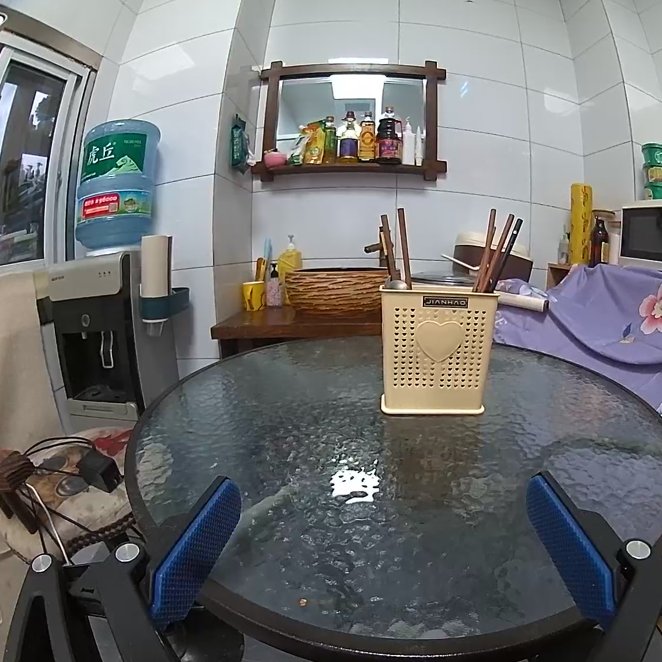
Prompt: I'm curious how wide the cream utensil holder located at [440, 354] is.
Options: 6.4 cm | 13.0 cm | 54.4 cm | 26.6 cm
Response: 13.0 cm

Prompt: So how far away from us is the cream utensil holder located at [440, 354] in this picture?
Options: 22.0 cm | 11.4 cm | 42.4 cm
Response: 42.4 cm

